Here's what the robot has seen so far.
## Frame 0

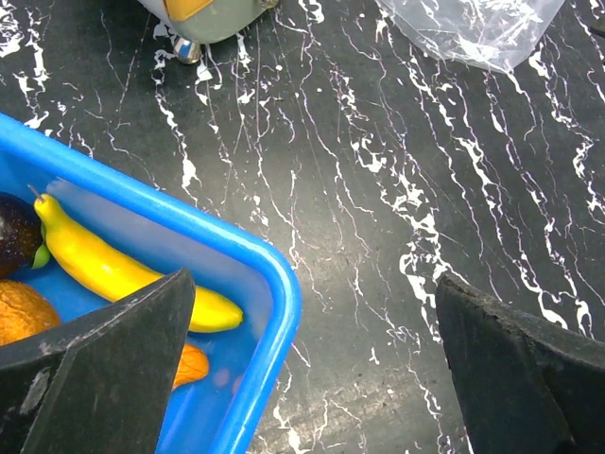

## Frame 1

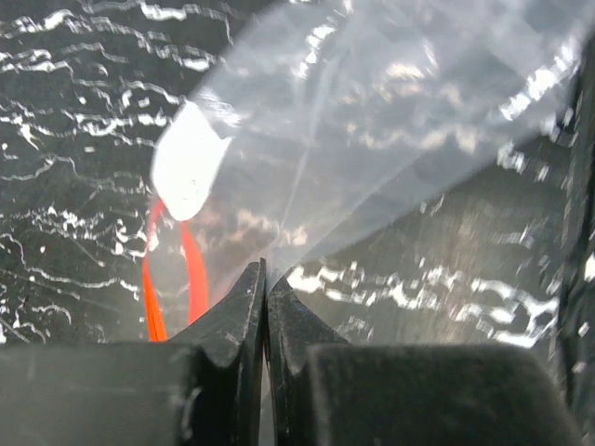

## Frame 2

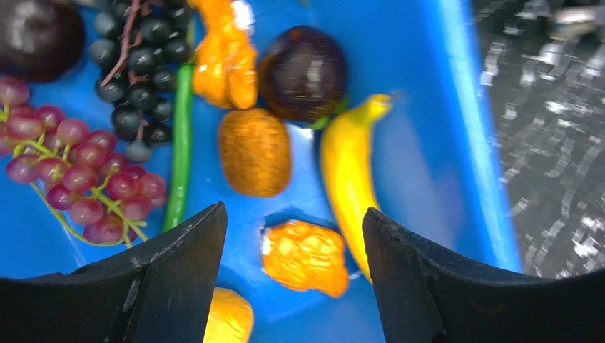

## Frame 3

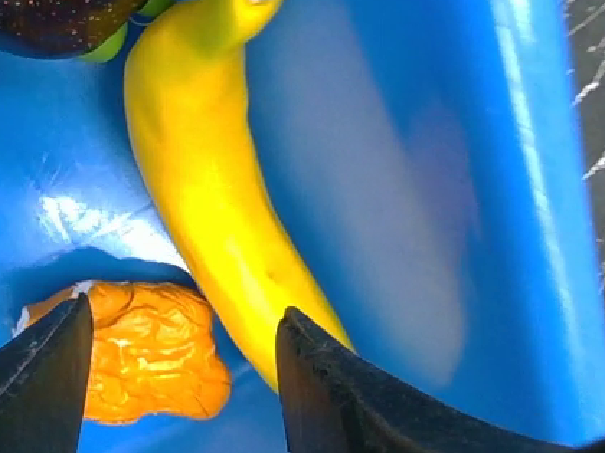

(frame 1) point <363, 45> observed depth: 38.1 cm.
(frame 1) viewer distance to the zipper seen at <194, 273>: 32.4 cm.
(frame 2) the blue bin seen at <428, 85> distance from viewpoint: 15.0 cm.
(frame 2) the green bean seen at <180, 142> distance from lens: 22.5 cm.
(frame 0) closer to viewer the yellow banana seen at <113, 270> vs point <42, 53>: The yellow banana seen at <113, 270>.
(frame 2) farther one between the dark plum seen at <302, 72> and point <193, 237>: The dark plum seen at <302, 72>.
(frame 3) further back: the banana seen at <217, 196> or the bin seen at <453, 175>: The banana.
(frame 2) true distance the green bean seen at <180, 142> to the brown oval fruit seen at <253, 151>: 6.1 cm.
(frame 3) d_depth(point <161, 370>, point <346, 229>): 3.1 cm.
